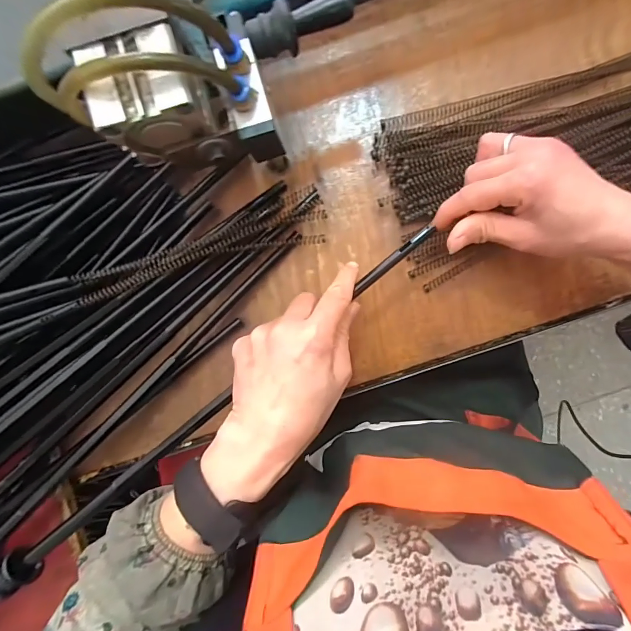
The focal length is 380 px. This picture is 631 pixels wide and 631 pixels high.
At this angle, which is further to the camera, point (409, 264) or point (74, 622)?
point (409, 264)

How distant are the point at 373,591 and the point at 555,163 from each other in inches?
10.50

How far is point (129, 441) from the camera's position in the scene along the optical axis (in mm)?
391

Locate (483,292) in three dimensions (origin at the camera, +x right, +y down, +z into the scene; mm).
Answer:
(156, -22, 332)

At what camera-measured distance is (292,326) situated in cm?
25.3

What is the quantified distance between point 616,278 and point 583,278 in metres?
0.027

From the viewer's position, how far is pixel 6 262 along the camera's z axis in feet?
1.131

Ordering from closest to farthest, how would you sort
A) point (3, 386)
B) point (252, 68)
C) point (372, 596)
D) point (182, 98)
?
1. point (372, 596)
2. point (182, 98)
3. point (252, 68)
4. point (3, 386)

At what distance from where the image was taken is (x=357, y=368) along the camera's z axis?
0.352m

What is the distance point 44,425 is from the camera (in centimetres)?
34.9

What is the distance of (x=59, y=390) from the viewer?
1.130ft

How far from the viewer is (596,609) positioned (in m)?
0.138

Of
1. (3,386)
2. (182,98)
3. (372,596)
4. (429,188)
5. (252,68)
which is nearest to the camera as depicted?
(372,596)

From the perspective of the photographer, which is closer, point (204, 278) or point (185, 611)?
point (185, 611)

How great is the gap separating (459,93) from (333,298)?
0.739ft

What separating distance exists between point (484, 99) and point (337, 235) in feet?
0.582

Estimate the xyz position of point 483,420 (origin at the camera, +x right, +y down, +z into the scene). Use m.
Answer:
(0.176, 0.109, 0.376)

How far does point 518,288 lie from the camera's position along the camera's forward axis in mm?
329

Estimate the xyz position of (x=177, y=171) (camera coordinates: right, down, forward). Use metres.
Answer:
(-0.119, -0.128, 0.351)

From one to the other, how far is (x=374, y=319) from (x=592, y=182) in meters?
0.195

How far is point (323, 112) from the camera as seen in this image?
34.1 centimetres

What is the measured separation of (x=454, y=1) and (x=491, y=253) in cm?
22.2

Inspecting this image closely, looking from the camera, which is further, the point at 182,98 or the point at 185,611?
the point at 185,611
